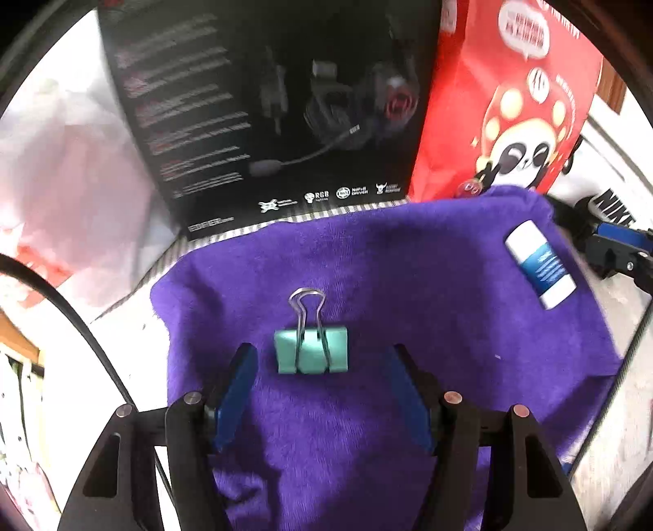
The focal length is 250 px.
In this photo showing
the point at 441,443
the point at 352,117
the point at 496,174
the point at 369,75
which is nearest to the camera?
the point at 441,443

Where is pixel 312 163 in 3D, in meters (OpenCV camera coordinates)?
(-0.007, -0.088, 0.171)

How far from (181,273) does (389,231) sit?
0.146 metres

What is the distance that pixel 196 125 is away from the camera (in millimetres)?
119

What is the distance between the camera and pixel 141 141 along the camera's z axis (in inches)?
4.40

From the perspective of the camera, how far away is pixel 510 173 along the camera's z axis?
17.4 cm

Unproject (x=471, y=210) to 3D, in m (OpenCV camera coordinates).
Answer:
(0.123, -0.060, 0.174)

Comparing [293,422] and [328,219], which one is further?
[328,219]

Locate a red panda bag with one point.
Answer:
[518, 106]

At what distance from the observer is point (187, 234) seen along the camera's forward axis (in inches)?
7.74

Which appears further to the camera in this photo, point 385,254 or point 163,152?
point 385,254

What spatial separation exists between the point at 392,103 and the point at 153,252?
0.224 m

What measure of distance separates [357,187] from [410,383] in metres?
0.166

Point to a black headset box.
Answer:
(269, 110)

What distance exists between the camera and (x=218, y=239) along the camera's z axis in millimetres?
204

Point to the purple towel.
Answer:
(408, 286)

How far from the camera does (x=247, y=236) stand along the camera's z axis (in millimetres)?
157

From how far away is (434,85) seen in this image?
121 mm

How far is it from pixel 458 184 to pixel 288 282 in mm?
169

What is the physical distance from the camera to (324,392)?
139 mm

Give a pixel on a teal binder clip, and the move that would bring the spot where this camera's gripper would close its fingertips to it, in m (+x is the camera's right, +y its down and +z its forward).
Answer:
(312, 352), offset (-0.005, 0.005, 0.008)
